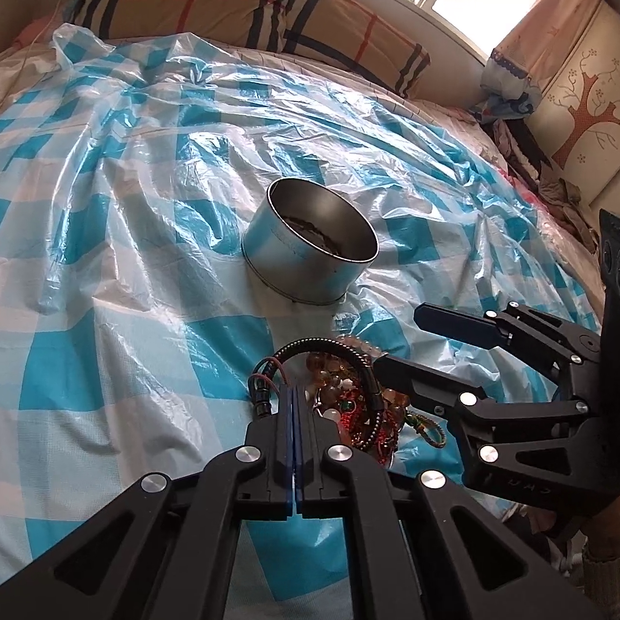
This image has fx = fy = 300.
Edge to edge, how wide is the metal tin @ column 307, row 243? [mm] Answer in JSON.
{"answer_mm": 88}

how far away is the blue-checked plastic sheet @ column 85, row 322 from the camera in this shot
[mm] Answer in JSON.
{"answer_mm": 144}

